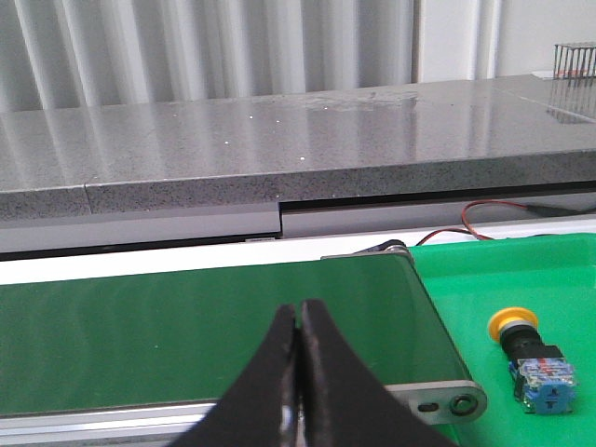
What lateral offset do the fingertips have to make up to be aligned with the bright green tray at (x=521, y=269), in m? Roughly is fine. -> Probably 0.23 m right.
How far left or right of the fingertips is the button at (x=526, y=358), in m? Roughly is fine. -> Best guess: 0.16 m right.
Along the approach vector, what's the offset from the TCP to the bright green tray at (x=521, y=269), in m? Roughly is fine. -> 0.33 m ahead.
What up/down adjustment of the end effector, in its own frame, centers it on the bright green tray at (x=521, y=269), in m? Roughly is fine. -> Move 0.15 m down.
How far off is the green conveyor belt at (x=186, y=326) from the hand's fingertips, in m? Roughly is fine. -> About 0.23 m straight-line.
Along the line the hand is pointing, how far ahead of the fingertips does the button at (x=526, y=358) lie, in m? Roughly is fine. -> Around 0.17 m to go.
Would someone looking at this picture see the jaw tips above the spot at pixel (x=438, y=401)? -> Yes.
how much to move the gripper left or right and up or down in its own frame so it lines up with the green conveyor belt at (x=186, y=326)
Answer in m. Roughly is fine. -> You'd move 0.08 m left and 0.12 m down.
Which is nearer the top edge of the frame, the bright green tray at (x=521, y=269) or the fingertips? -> The bright green tray at (x=521, y=269) is nearer the top of the frame than the fingertips.
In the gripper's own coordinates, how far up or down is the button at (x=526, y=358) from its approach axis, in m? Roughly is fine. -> Around 0.14 m down, I think.
